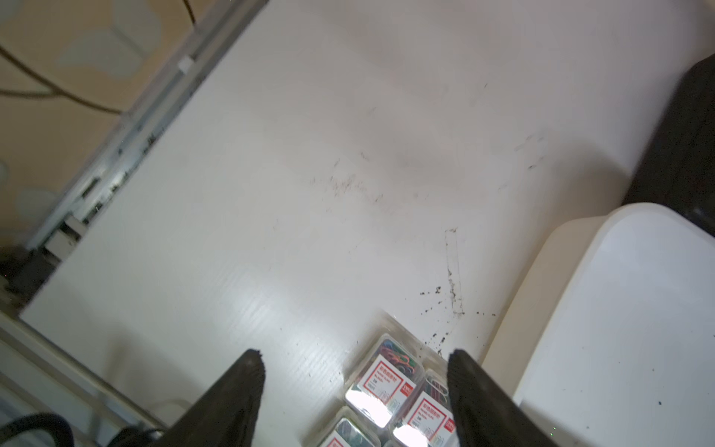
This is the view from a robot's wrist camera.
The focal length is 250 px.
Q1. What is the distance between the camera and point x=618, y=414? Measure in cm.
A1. 27.2 centimeters

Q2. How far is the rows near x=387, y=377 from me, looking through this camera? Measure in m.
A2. 0.234 meters

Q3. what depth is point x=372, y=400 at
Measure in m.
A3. 0.233 meters

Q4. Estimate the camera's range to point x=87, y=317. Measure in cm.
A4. 23.7 centimeters

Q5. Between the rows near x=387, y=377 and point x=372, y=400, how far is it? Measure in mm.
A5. 24 millimeters

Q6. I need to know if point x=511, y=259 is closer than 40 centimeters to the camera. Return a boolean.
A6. true

